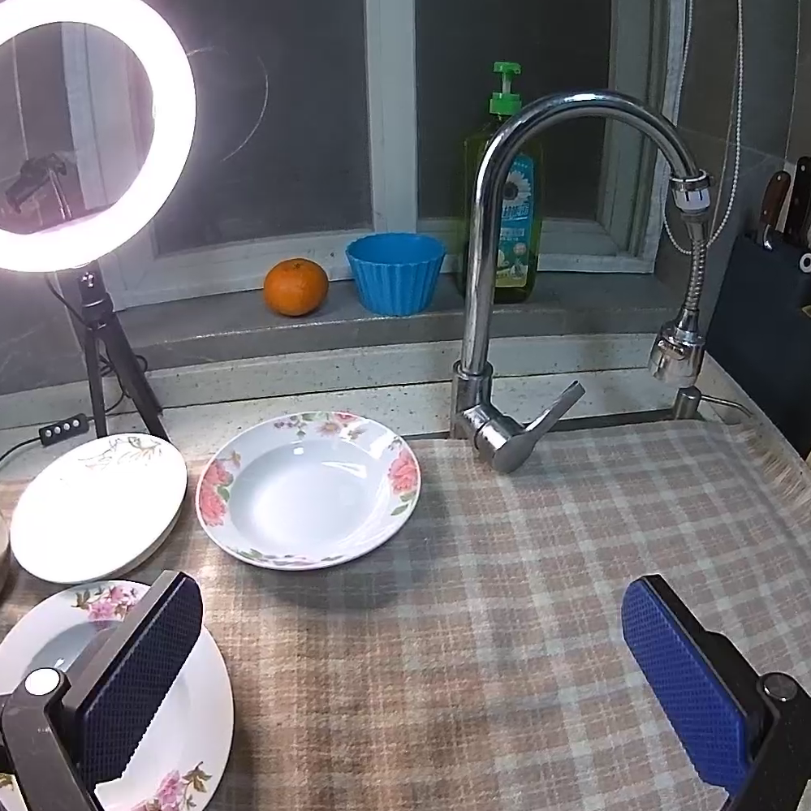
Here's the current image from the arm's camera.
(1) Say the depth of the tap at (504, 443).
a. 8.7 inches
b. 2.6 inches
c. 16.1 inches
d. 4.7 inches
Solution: c. 16.1 inches
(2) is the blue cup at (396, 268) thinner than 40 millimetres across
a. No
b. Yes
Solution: a. No
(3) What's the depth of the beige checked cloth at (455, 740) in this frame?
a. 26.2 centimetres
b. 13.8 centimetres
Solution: a. 26.2 centimetres
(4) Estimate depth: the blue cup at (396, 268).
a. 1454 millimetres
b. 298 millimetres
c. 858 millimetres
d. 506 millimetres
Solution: d. 506 millimetres
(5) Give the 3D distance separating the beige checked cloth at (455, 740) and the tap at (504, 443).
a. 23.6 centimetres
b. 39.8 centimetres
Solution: a. 23.6 centimetres
